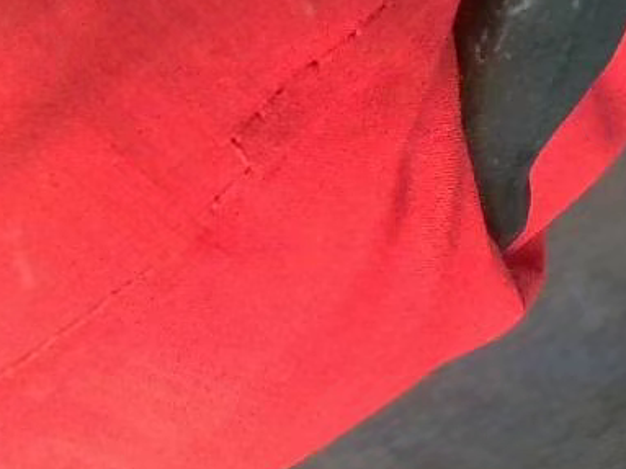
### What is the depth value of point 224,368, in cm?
6.5 cm.

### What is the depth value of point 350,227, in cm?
6.2 cm.

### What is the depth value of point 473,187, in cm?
6.7 cm.

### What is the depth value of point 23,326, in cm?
6.0 cm.

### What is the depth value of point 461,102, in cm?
6.3 cm.

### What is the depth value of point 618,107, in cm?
9.8 cm.

